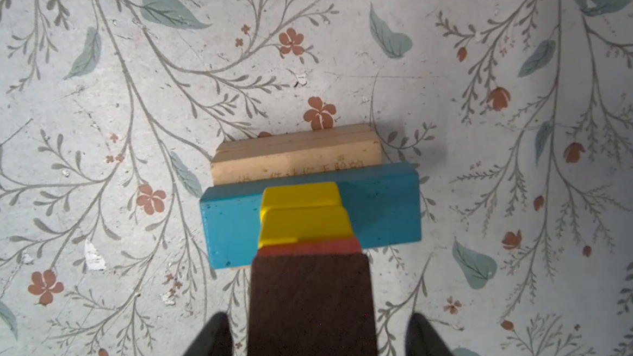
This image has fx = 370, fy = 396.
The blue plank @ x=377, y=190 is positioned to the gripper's right.
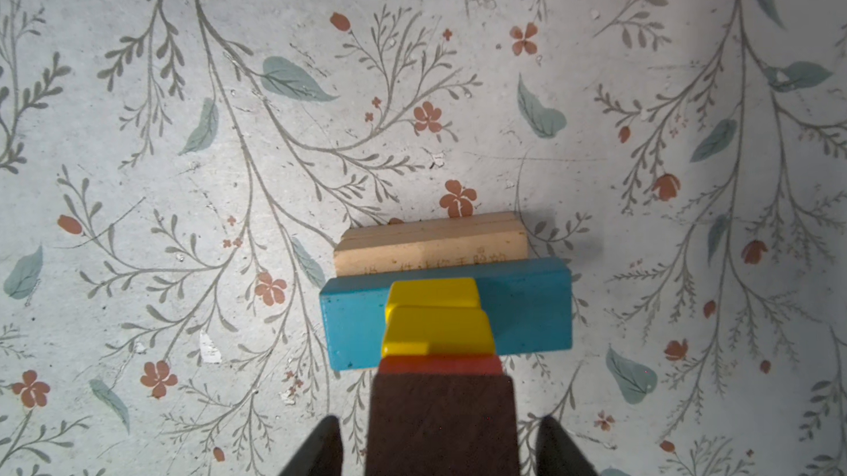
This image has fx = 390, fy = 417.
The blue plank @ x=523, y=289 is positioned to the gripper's right.
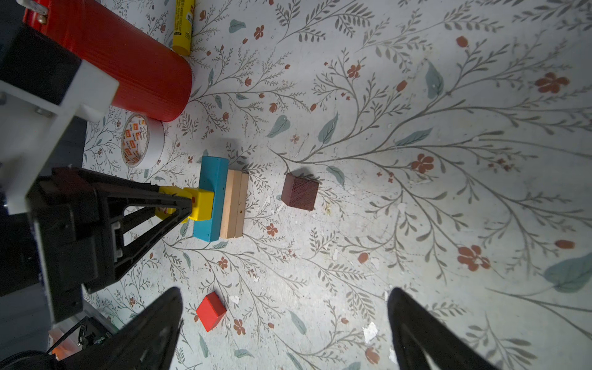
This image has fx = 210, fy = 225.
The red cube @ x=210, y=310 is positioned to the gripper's left.
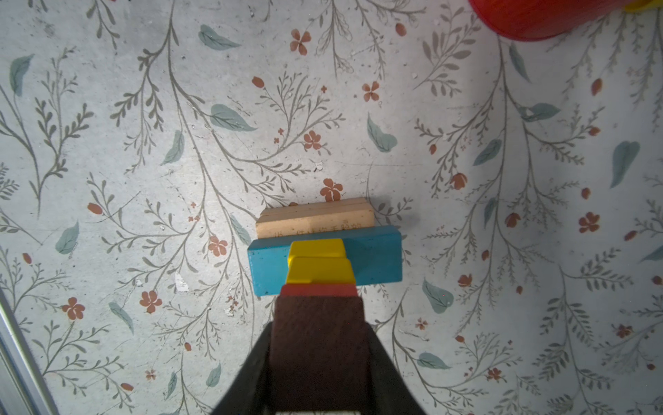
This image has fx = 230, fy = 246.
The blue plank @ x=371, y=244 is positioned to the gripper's right.
